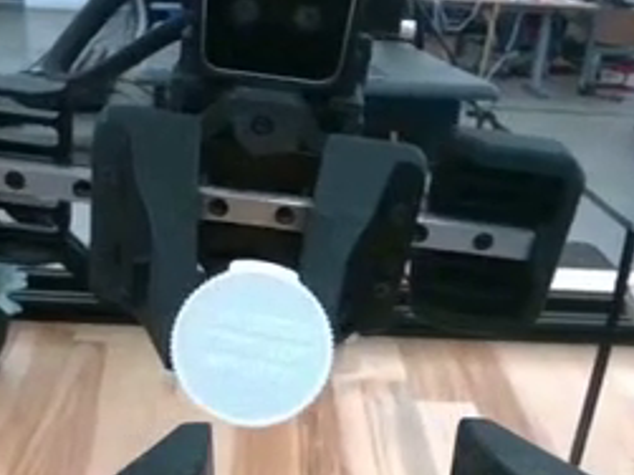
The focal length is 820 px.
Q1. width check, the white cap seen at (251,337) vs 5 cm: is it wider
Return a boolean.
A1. False

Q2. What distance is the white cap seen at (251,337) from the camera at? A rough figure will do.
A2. Approximately 5 in.

